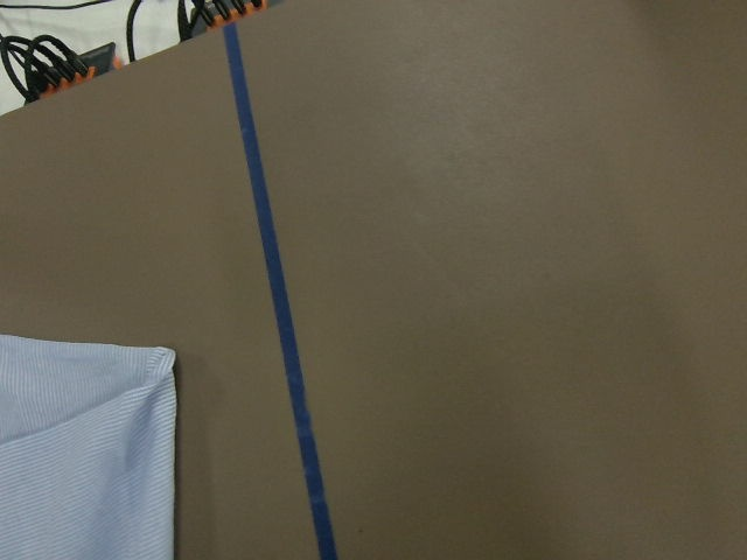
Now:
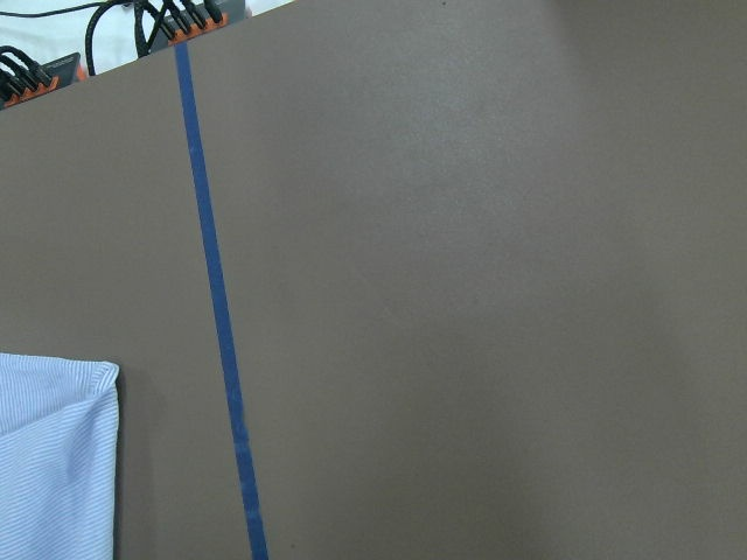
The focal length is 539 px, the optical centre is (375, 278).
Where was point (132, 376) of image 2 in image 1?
[188, 362]
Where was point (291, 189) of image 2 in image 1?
[347, 168]
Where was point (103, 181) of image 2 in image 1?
[152, 165]
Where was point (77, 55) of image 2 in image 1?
[113, 45]
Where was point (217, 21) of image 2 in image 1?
[257, 5]
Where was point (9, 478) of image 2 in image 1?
[65, 468]
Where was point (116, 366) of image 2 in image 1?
[172, 351]
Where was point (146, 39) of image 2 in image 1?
[188, 22]
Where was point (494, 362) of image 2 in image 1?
[567, 338]
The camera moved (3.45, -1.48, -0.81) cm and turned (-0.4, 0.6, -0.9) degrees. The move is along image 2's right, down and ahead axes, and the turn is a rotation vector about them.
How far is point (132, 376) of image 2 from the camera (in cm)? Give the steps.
In image 1: (188, 362)
Lens distortion: small
Without the rotation = (188, 362) rotated by (0.4, -0.6, 0.9) degrees = (181, 355)
Shift in x = 181 - 132 = 49 px
Pixels from centre = 181 - 375 = -194 px
Depth = (focal length * move right - pixels from centre * move ahead) / shift = (539 * 3.45 - (-194) * (-0.81)) / 49 = (1859.55 - 157.14) / 49 = 1702.41 / 49 = 34.7 cm
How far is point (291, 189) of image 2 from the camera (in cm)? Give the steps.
In image 1: (347, 168)
Lens distortion: small
Without the rotation = (347, 168) rotated by (0.4, -0.6, 0.9) degrees = (343, 164)
Shift in x = 343 - 291 = 52 px
Pixels from centre = 343 - 375 = -32 px
Depth = (focal length * move right - pixels from centre * move ahead) / shift = (539 * 3.45 - (-32) * (-0.81)) / 52 = (1859.55 - 25.92) / 52 = 1833.63 / 52 = 35.3 cm
